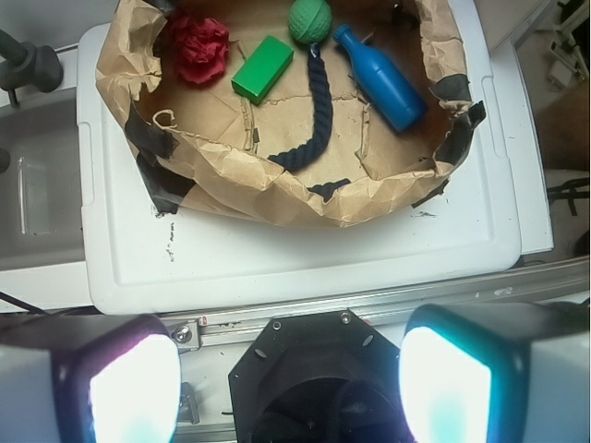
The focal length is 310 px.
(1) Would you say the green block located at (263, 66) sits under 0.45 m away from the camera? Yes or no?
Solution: Yes
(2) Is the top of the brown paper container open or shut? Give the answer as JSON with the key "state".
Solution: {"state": "open"}
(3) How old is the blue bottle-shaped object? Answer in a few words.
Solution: Can't tell from the photo.
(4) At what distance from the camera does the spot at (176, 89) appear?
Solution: About 0.27 m
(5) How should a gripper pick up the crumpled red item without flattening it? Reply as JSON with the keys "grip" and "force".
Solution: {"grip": "close around its sides", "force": "gentle"}
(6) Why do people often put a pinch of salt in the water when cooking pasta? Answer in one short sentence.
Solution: It seasons the pasta as it cooks.
